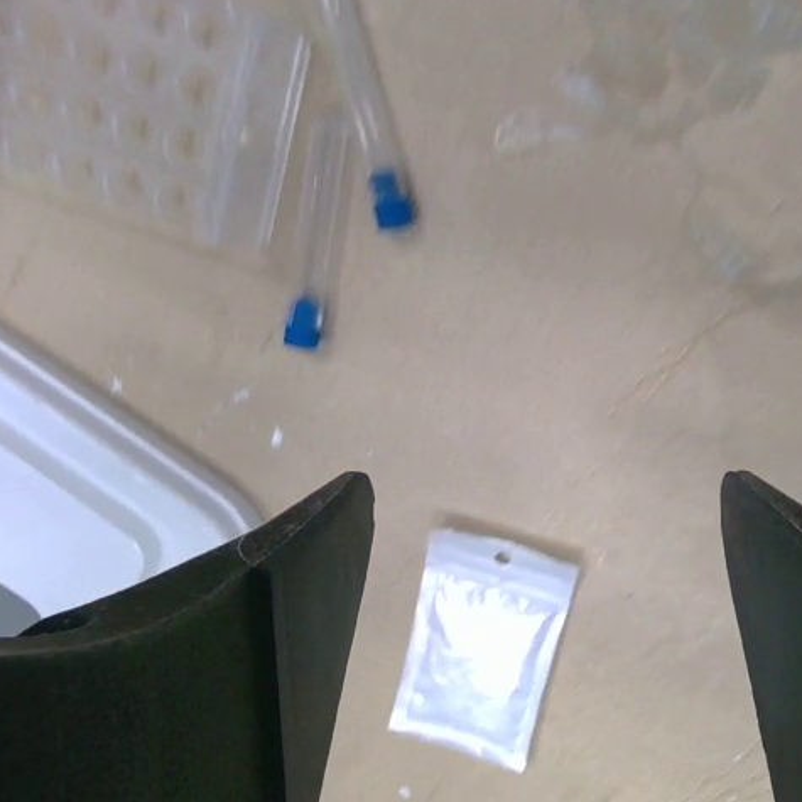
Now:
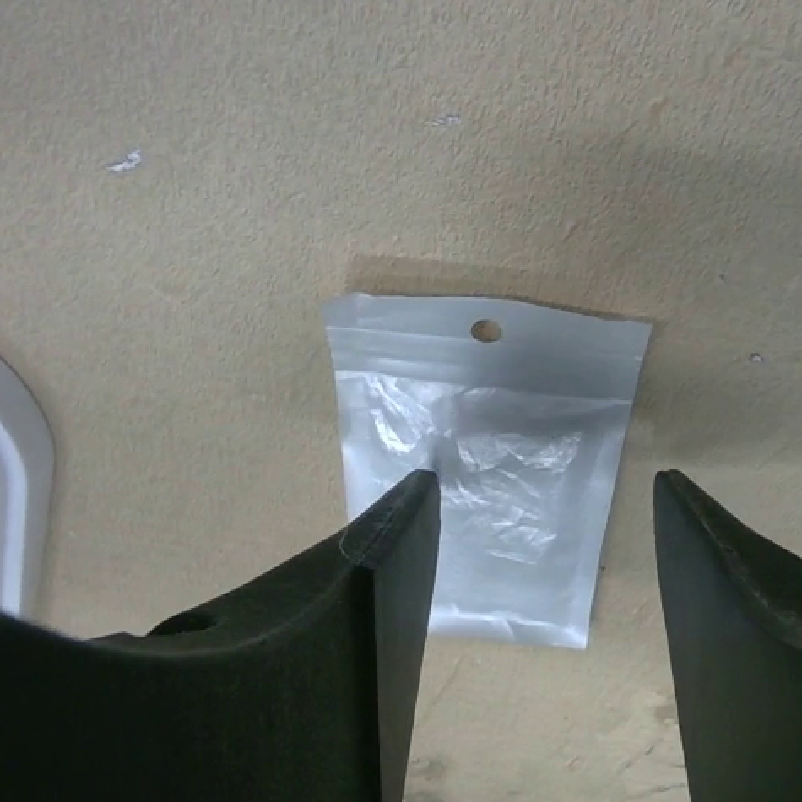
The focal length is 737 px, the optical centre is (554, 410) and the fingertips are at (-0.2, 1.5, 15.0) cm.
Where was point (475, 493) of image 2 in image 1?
[477, 649]
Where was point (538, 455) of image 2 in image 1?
[516, 631]
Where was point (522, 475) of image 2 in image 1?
[505, 642]
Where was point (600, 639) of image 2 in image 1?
[533, 771]
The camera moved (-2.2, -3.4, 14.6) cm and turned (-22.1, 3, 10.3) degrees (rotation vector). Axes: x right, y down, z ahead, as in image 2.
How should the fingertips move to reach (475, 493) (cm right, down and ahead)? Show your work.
Match in image 1: (477, 649)
Lens distortion: small
Without the rotation = (477, 649) rotated by (22.1, -3, -10.3) degrees = (459, 371)
Disparity in y = 371 - 493 = -122 px
Pixels from centre = 371 - 410 = -39 px
Depth = (focal length × move down - pixels from centre × move ahead) / disparity = (737 × (-3.4) - (-39) × 14.6) / (-122) = (-2505.8 - (-569.4)) / (-122) = -1936.4 / (-122) = 15.9 cm
Right of the camera = (x - centre x) × depth / focal length = (475 - 554) × 15.9 / 737 = -1.7 cm
Down from the camera = (y - centre y) × depth / focal length = (493 - 410) × 15.9 / 737 = 1.8 cm
From the fingertips = (right, down, depth) - fingertips = (-1.7, 1.8, 15.9) - (-0.2, 1.5, 15.0) = (-1.5, 0.3, 0.9) cm
Is that point where the fingertips would close? yes
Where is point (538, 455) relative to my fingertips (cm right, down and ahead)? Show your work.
Match in image 1: (516, 631)
Lens distortion: small
Without the rotation = (516, 631) rotated by (22.1, -3, -10.3) degrees = (493, 348)
Disparity in y = 348 - 455 = -107 px
Pixels from centre = 348 - 410 = -62 px
Depth = (focal length × move down - pixels from centre × move ahead) / disparity = (737 × (-3.4) - (-62) × 14.6) / (-107) = (-2505.8 - (-905.2)) / (-107) = -1600.6 / (-107) = 15.0 cm
Right of the camera = (x - centre x) × depth / focal length = (538 - 554) × 15.0 / 737 = -0.3 cm
Down from the camera = (y - centre y) × depth / focal length = (455 - 410) × 15.0 / 737 = 0.9 cm
From the fingertips = (right, down, depth) - fingertips = (-0.3, 0.9, 15.0) - (-0.2, 1.5, 15.0) = (-0.1, -0.6, 0.0) cm
Is that point where the fingertips would close? yes
